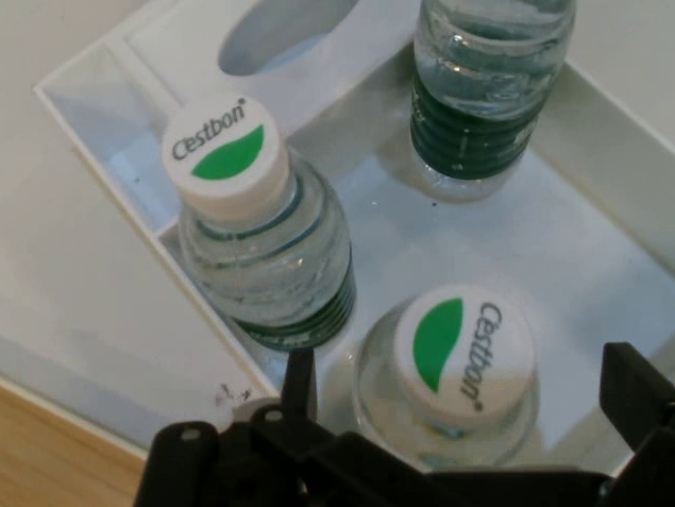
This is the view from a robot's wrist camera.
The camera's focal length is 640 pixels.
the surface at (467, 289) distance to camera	15.0cm.
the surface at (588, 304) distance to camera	33.7cm.
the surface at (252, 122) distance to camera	16.7cm.
